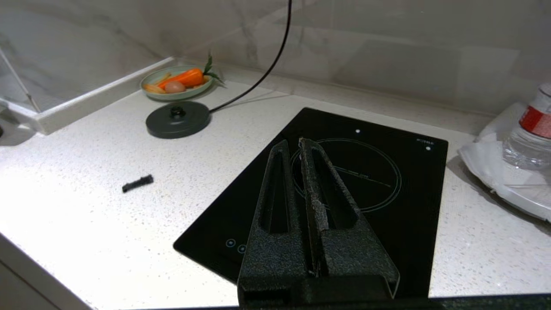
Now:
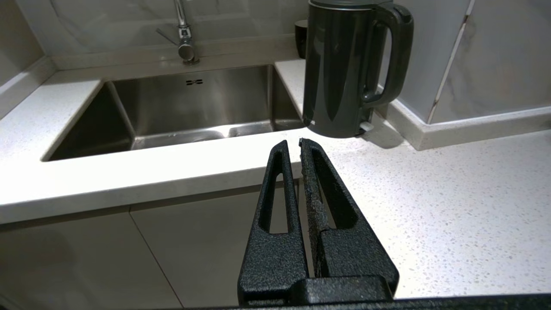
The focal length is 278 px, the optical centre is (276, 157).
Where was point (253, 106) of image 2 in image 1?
hidden
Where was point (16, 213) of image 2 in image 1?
out of view
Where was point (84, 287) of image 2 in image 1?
out of view
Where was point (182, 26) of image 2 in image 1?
hidden
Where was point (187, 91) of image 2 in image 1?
hidden
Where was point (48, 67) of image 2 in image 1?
out of view
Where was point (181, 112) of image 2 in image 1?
hidden
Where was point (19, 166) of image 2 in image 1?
out of view
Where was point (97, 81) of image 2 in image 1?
out of view
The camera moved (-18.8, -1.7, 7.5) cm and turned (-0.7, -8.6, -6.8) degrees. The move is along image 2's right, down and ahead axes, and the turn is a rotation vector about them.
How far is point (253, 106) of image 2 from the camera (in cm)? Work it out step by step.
Same point in image 1: hidden, so can't triangulate
Depth ≈ 92.9 cm
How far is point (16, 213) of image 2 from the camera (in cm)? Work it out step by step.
Same point in image 1: out of view, so can't triangulate
Depth ≈ 42.9 cm
